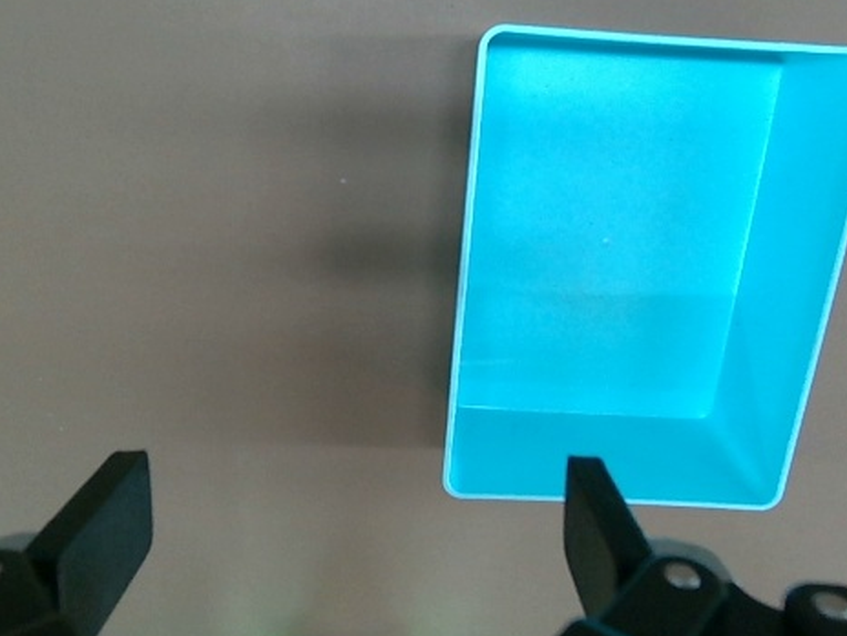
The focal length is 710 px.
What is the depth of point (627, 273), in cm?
55.0
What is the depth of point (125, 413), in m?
0.584
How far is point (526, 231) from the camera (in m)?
0.540
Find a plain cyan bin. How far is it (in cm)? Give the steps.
Location: (665, 185)
Endpoints: (647, 502), (685, 39)
Size in the image = √((685 − 647)² + (502 − 39)²) = 465 px
Actual size ≈ 32.9 cm
Depth = focal length × actual size / size in the image = 710 × 32.9 / 465 = 50.2 cm
